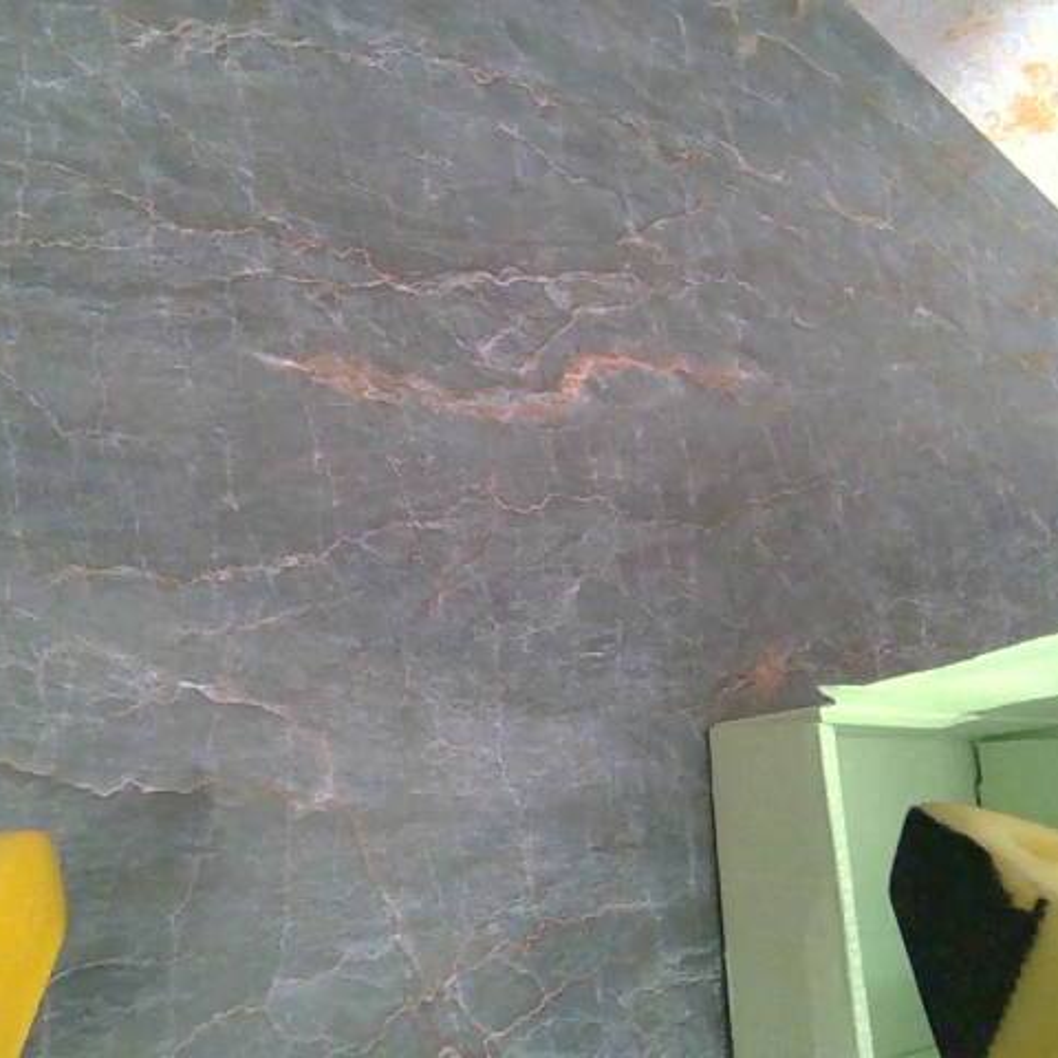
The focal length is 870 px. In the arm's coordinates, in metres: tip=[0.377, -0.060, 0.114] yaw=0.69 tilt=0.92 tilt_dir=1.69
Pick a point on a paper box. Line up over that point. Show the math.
Paper box: pixel (814, 783)
Going straight down, the gripper lands at: (188, 821)
Error right in the picture ≈ 0.150 m
Error up in the picture ≈ 0.006 m
Picture right, in the arm's axes = (cos(yaw), sin(yaw)) = (cos(0.69), sin(0.69)) = (0.771, 0.637)
Picture up, in the arm's axes = (-sin(yaw), cos(yaw)) = (-0.637, 0.771)
Move = error right * picture right + error up * picture up = 0.150 * (0.771, 0.637) + 0.006 * (-0.637, 0.771) = (0.112, 0.100) m
New position = tip + move = (0.377, -0.060) + (0.112, 0.100) = (0.489, 0.040) m
Length of the move = sqrt(0.112^2 + 0.100^2) = 0.150 m
Lined up to begin with (within 0.02 m)? 0.150 >= 0.02, so no
